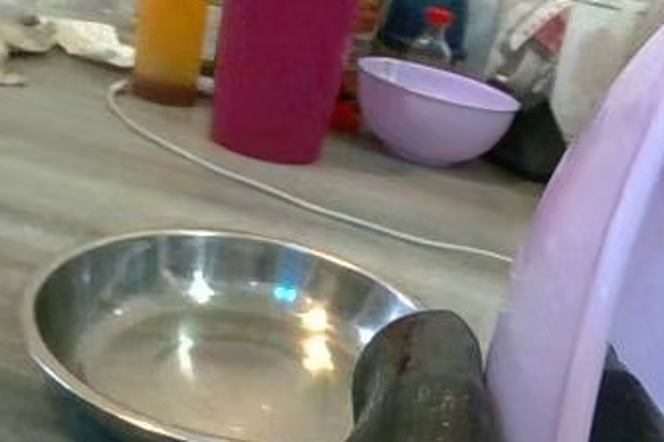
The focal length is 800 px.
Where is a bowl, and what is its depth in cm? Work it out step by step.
Pixel: (433, 115)
Edges: (358, 98), (505, 134)
Apparent size = √((505 − 358)² + (134 − 98)²) = 151 px
True size ≈ 12.6 cm
Depth = focal length × true size ÷ apparent size = 800 × 12.6 ÷ 151 = 66.8 cm
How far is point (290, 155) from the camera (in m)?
0.593
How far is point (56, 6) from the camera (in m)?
0.813
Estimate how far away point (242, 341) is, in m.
0.335
